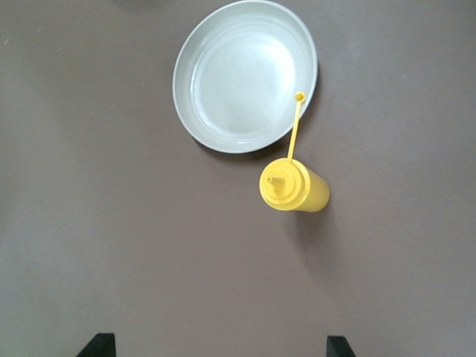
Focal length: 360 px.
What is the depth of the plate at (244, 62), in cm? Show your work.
True size ~ 19.9 cm
Edge pixels: (194, 138), (294, 14)
Size in pixels = sqrt((294 - 194)**2 + (138 - 14)**2) = 159 px
Distance from the camera = focal length * true size / size in pixels = 360 * 19.9 / 159 = 45.1 cm
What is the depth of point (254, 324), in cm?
47.7
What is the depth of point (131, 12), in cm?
55.3
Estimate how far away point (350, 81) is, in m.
0.442
